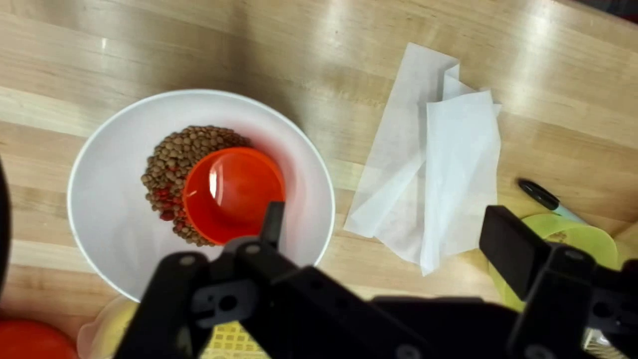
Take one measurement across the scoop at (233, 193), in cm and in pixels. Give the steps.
Physical size ≈ 7.9 cm
Endpoints: (183, 208), (283, 179)
Apparent size = √((283 − 183)² + (208 − 179)²) = 104 px
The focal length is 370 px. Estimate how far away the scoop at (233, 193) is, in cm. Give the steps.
Distance from the camera = focal length × physical size ÷ apparent size = 370 × 7.9 ÷ 104 = 28.1 cm
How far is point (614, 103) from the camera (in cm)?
34.9
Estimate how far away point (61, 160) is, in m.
0.29
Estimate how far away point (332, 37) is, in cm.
28.5
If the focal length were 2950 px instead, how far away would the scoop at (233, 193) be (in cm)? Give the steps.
Distance from the camera = focal length × physical size ÷ apparent size = 2950 × 7.9 ÷ 104 = 224.1 cm
